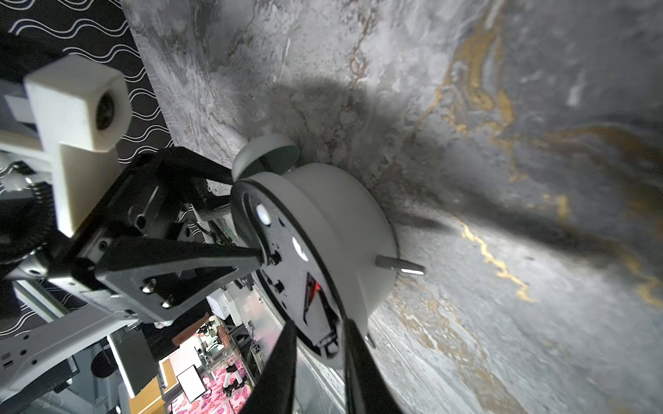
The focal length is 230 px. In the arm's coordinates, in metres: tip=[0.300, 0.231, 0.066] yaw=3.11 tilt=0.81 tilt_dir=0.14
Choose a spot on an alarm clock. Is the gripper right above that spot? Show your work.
Alarm clock: pixel (315, 288)
Where the gripper would land: (363, 293)
Offset right in the picture ≈ -0.019 m
Offset up in the picture ≈ -0.002 m
Picture right, in the arm's axes = (cos(yaw), sin(yaw)) = (cos(3.11), sin(3.11)) = (-1.000, 0.032)
Picture up, in the arm's axes = (-sin(yaw), cos(yaw)) = (-0.032, -1.000)
Move = offset right × picture right + offset up × picture up = -0.019 × (-1.000, 0.032) + (-0.002) × (-0.032, -1.000) = (0.019, 0.001) m
Goal = tip + move = (0.300, 0.231) + (0.019, 0.001) = (0.319, 0.232) m
Distance to move = √(0.019² + 0.001²) = 0.019 m
Lined up (within 0.02 m)? 0.019 < 0.02, so yes
